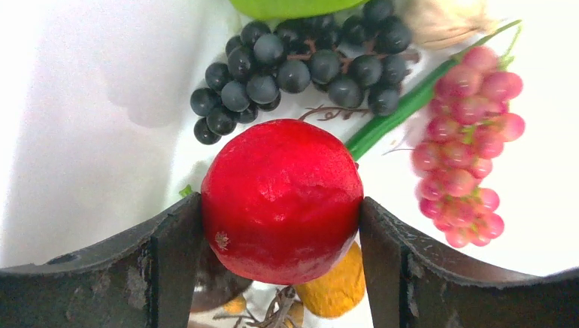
[INFO] the spot at pixel (1,260) camera range: 8.9 in
[INFO] sensor-to-spot at pixel (506,247) distance: 10.1 in
[INFO] camera-to-round red fruit seen at (282,200) distance: 4.6 in
[INFO] the spot at pixel (158,177) to the spot at pixel (506,247) straight line: 10.8 in
[INFO] the spot at pixel (91,166) distance from viewpoint: 8.7 in
[INFO] Distance (the spot at pixel (1,260), the round red fruit seen at (282,200)): 9.0 in
[INFO] measured depth of the spot at pixel (158,177): 8.9 in
[INFO] estimated 3D distance, the spot at pixel (159,102) to the spot at pixel (91,166): 2.5 in
